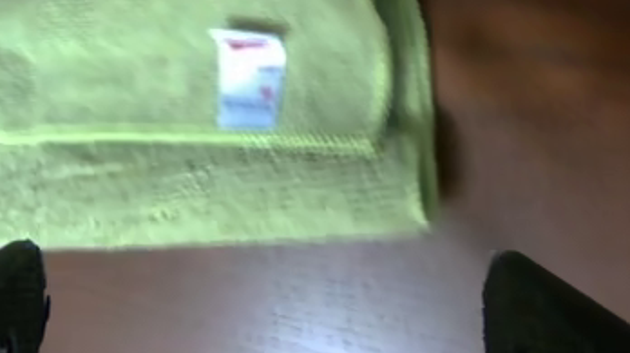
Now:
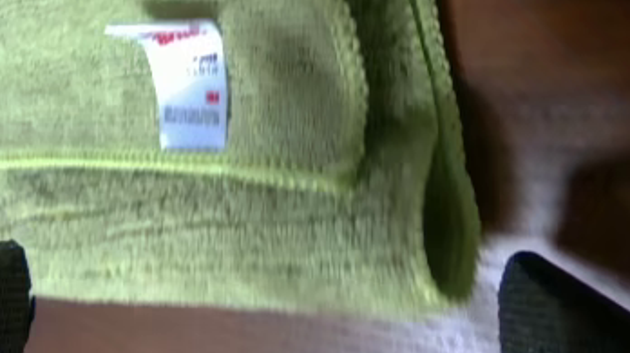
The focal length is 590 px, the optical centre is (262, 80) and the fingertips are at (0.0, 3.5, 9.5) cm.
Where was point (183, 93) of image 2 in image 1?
[241, 88]
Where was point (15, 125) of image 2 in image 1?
[69, 106]
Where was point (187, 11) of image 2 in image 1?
[266, 30]
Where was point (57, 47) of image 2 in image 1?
[130, 48]
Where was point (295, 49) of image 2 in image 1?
[344, 64]
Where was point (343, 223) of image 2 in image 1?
[368, 174]
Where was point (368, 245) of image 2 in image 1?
[386, 187]
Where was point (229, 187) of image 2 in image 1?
[273, 150]
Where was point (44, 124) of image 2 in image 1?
[101, 106]
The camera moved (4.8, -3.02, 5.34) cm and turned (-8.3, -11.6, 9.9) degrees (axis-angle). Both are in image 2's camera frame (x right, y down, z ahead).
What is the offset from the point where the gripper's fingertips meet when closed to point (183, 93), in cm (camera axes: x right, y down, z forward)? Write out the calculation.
Same point in image 1: (241, 88)
Lens distortion: small
With the camera's turn undone = (241, 88) rotated by (8.3, 11.6, -9.9) degrees = (356, -5)
Disparity in x = 356 - 183 = 173 px
Pixels from centre = 356 - 262 = 94 px
Depth = (focal length · move right - pixels from centre · move ahead) / disparity = (590 · 4.8 - 94 · 5.34) / 173 = (2832 - 501.96) / 173 = 2330.04 / 173 = 13.5 cm
Right of the camera = (x - centre x) · depth / focal length = (183 - 262) · 13.5 / 590 = -1.8 cm
Down from the camera = (y - centre y) · depth / focal length = (93 - 80) · 13.5 / 590 = 0.3 cm
Offset = (right, down, depth) - fingertips = (-1.8, 0.3, 13.5) - (0.0, 3.5, 9.5) = (-1.8, -3.2, 4.0) cm
Between the fingers? no
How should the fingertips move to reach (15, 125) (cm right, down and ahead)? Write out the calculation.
Same point in image 1: (69, 106)
Lens distortion: small
With the camera's turn undone = (69, 106) rotated by (8.3, 11.6, -9.9) degrees = (194, 43)
Disparity in x = 194 - 15 = 179 px
Pixels from centre = 194 - 262 = -68 px
Depth = (focal length · move right - pixels from centre · move ahead) / disparity = (590 · 4.8 - (-68) · 5.34) / 179 = (2832 - (-363.12)) / 179 = 3195.12 / 179 = 17.8 cm
Right of the camera = (x - centre x) · depth / focal length = (15 - 262) · 17.8 / 590 = -7.5 cm
Down from the camera = (y - centre y) · depth / focal length = (125 - 80) · 17.8 / 590 = 1.4 cm
Offset = (right, down, depth) - fingertips = (-7.5, 1.4, 17.8) - (0.0, 3.5, 9.5) = (-7.5, -2.1, 8.3) cm
Between the fingers? no
